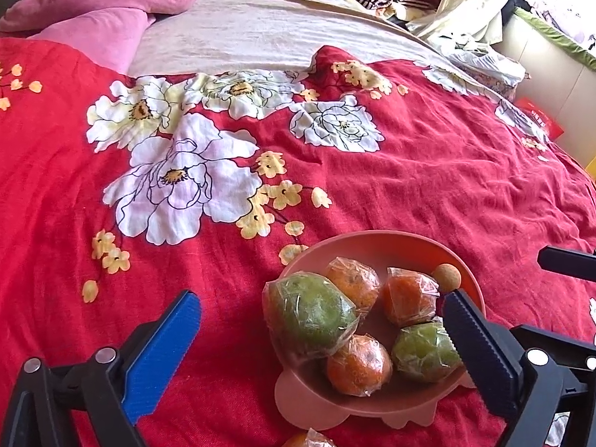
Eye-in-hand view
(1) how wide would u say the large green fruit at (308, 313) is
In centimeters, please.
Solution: 5.2
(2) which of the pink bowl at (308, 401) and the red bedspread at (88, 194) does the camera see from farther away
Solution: red bedspread
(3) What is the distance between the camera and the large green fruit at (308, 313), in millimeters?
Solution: 150
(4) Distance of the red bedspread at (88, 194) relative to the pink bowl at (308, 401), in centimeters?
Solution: 26.1
